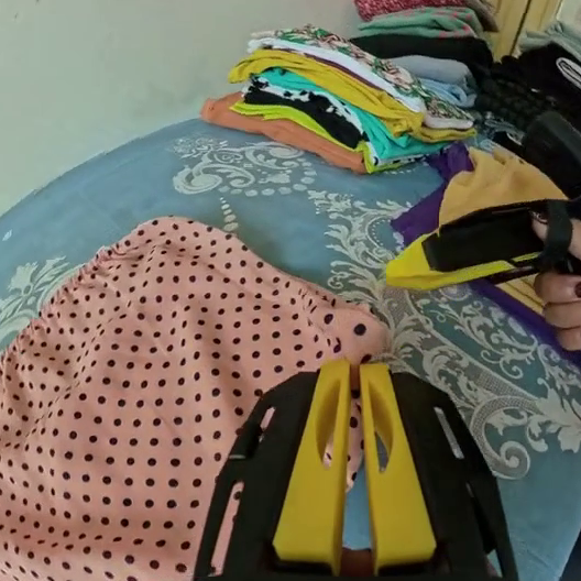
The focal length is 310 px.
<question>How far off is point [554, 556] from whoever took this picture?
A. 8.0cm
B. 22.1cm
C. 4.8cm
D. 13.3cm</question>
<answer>D</answer>
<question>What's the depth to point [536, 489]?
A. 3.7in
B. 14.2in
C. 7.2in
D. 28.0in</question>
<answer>C</answer>
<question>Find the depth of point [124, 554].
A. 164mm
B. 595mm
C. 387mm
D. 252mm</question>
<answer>A</answer>
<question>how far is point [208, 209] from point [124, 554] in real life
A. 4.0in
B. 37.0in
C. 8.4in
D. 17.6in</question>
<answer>D</answer>
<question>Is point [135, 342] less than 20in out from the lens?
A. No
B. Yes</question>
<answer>B</answer>
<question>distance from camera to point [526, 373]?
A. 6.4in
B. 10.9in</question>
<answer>B</answer>
